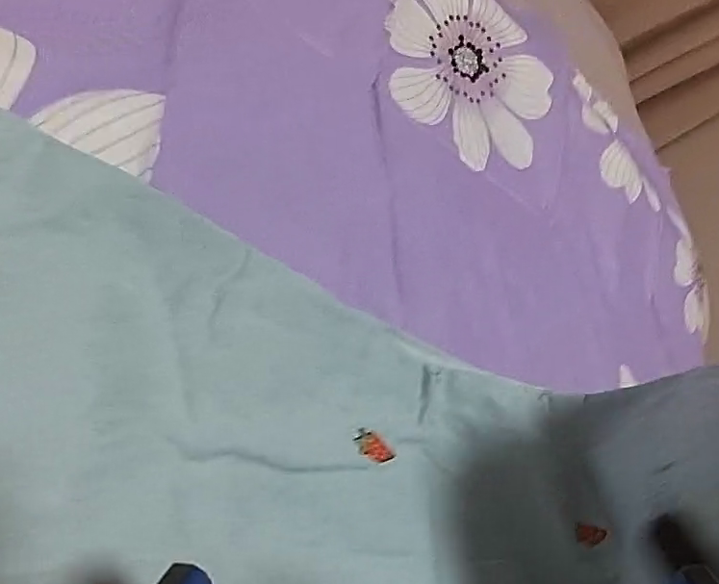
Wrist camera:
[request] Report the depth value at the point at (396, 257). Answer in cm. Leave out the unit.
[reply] 33.9
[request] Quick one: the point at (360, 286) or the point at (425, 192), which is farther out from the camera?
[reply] point at (425, 192)
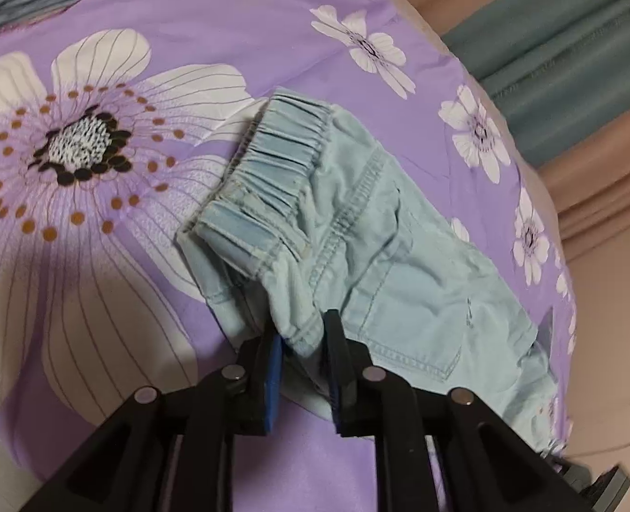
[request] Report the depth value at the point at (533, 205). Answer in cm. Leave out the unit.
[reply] 58.8
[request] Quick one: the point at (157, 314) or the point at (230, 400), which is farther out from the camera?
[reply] point at (157, 314)
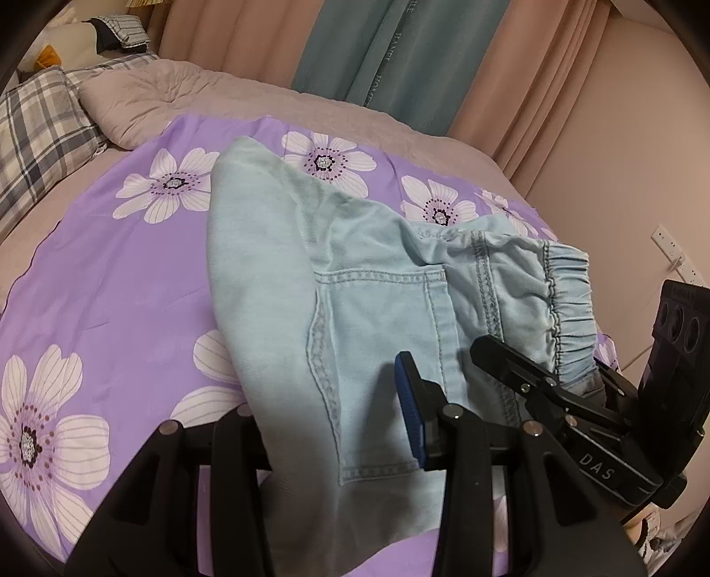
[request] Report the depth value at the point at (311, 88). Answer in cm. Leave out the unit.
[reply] 101.1
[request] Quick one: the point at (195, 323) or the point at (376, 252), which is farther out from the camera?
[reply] point at (195, 323)
